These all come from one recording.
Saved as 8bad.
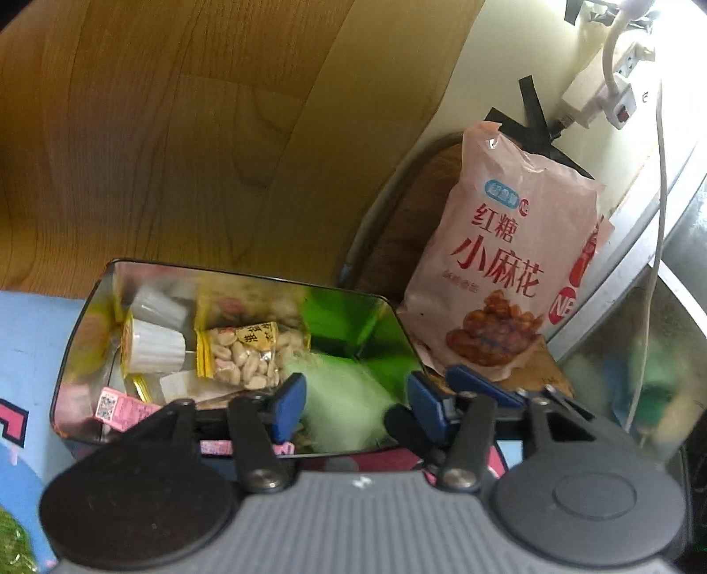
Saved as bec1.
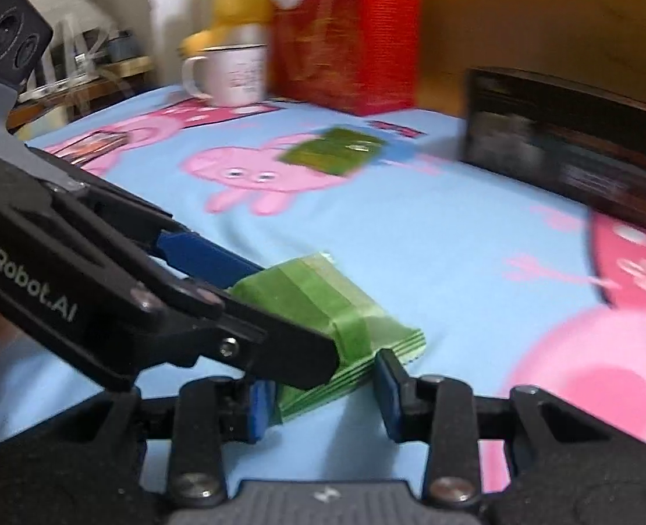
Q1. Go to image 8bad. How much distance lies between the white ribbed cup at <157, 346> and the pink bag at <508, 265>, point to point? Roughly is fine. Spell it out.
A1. Two hundred ninety millimetres.

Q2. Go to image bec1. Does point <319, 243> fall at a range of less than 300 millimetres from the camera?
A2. Yep.

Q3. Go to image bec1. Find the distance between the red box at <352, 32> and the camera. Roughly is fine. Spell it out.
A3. Four hundred seventy-seven millimetres.

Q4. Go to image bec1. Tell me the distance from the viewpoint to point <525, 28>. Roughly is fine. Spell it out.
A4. Four hundred thirty-three millimetres.

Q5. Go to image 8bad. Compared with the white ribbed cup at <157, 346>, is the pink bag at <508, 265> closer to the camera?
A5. Nope.

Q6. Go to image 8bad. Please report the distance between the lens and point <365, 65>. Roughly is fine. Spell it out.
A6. One hundred eighty-eight millimetres.

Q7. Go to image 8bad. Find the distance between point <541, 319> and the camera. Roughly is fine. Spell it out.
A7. Three hundred fifteen millimetres.

